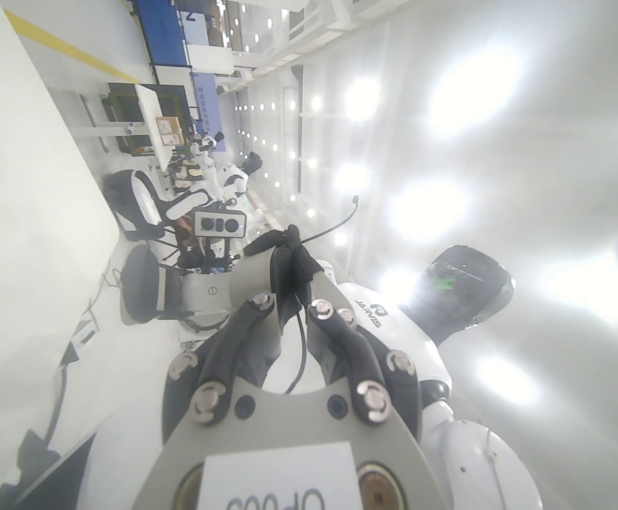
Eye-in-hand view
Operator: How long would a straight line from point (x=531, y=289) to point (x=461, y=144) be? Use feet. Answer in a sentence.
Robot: Point (x=461, y=144) lies at a distance from point (x=531, y=289) of about 5.2 feet.
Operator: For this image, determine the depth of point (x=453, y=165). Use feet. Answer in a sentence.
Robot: The camera's distance to point (x=453, y=165) comes out to 7.7 feet.
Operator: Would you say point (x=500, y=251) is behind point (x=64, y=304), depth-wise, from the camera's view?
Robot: yes
